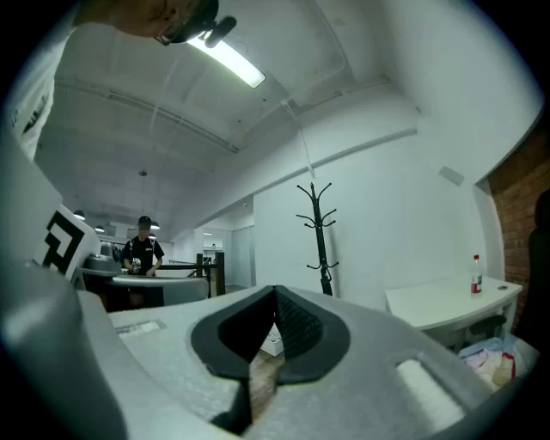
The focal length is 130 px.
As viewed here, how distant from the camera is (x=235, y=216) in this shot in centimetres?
586.7

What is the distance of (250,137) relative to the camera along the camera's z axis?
2599 mm

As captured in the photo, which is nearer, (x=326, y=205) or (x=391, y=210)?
(x=391, y=210)

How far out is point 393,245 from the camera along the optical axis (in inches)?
34.72

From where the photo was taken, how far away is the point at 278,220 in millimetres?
1756

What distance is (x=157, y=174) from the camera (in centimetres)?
328.6

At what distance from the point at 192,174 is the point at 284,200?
3845mm

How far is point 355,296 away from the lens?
3.207ft

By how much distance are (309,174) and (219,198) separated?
227.5cm

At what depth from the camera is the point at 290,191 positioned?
173.4 centimetres

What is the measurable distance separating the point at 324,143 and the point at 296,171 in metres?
0.516

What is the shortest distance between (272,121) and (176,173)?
11.600 ft

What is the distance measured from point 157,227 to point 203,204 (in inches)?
97.40

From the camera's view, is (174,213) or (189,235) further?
(174,213)

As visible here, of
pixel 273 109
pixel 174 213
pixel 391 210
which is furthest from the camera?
pixel 174 213

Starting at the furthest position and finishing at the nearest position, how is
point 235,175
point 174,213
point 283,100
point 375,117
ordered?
point 174,213, point 235,175, point 283,100, point 375,117

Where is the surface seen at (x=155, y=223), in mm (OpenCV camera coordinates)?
(-4538, 162, 3843)

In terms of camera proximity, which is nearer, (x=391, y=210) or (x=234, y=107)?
(x=391, y=210)

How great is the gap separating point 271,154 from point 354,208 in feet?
5.274

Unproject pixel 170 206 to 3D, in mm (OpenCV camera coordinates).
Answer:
(-5200, -638, 5378)

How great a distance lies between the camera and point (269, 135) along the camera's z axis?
223.4cm

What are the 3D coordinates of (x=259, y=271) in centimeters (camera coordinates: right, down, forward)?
(-22.4, 74.9, 176.8)

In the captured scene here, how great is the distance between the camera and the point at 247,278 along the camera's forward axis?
4761 mm
